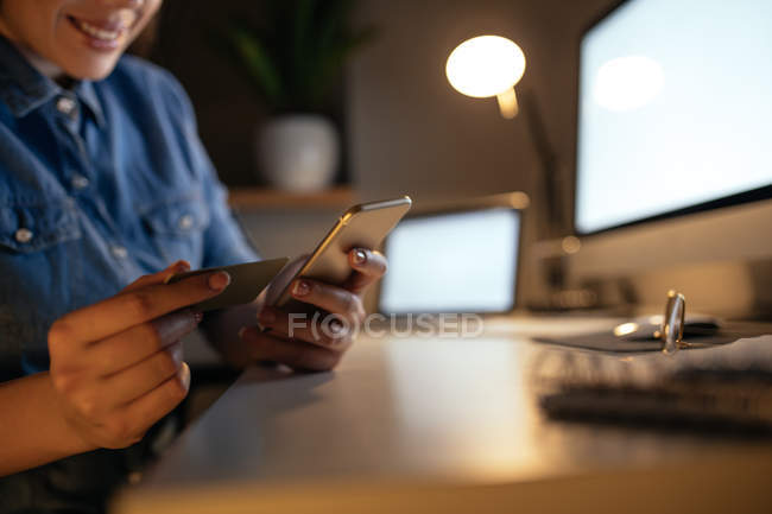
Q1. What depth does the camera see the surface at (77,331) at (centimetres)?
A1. Maybe 46.2cm.

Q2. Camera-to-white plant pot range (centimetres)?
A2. I'd estimate 134.8cm.

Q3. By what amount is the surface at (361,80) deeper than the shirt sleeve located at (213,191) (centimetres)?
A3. Roughly 49.7cm farther from the camera.

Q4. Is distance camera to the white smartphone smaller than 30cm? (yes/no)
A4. No.

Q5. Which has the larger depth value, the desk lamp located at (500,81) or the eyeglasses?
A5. I think the desk lamp.

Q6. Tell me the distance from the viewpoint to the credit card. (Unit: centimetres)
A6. I'd say 50.4cm.

